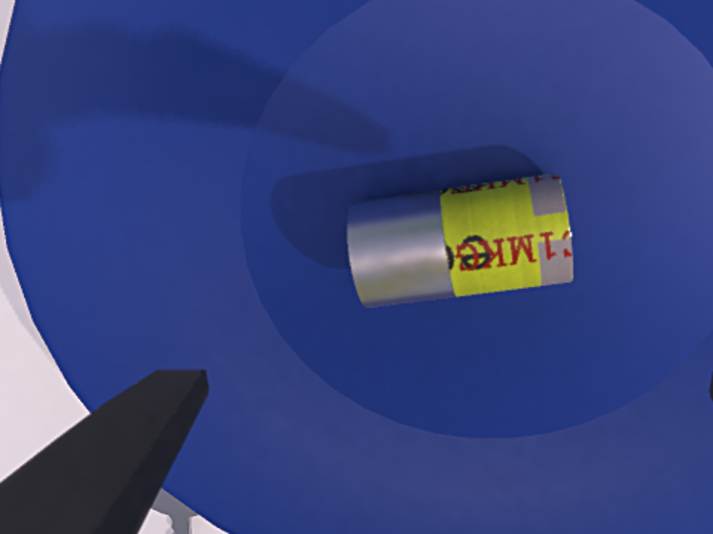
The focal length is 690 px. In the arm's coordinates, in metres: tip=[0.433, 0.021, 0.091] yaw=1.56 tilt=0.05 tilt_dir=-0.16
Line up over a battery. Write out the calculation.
Battery: pixel (460, 241)
Going straight down, the gripper lands at: (457, 252)
Gap right in the picture ~ 0.000 m
Gap up in the picture ~ 0.002 m
Picture right, in the arm's axes = (cos(yaw), sin(yaw)) = (cos(1.56), sin(1.56)) = (0.011, 1.000)
Picture up, in the arm's axes = (-sin(yaw), cos(yaw)) = (-1.000, 0.011)
Move = gap right * picture right + gap up * picture up = 0.000 * (0.011, 1.000) + 0.002 * (-1.000, 0.011) = (-0.002, 0.000) m
Target = tip + move = (0.433, 0.021) + (-0.002, 0.000) = (0.431, 0.021) m
Length of the move = sqrt((-0.002)**2 + 0.000**2) = 0.002 m
Lined up before moving (within 0.02 m)? 0.002 < 0.02, so yes
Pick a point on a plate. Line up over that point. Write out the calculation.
Plate: pixel (450, 69)
Going straight down, the gripper lands at: (457, 252)
Gap right in the picture ~ -0.002 m
Gap up in the picture ~ 0.035 m
Picture right, in the arm's axes = (cos(yaw), sin(yaw)) = (cos(1.56), sin(1.56)) = (0.011, 1.000)
Picture up, in the arm's axes = (-sin(yaw), cos(yaw)) = (-1.000, 0.011)
Move = gap right * picture right + gap up * picture up = -0.002 * (0.011, 1.000) + 0.035 * (-1.000, 0.011) = (-0.035, -0.002) m
Target = tip + move = (0.433, 0.021) + (-0.035, -0.002) = (0.398, 0.019) m
Length of the move = sqrt((-0.035)**2 + (-0.002)**2) = 0.035 m
Lined up before moving (within 0.02 m)? 0.035 >= 0.02, so no
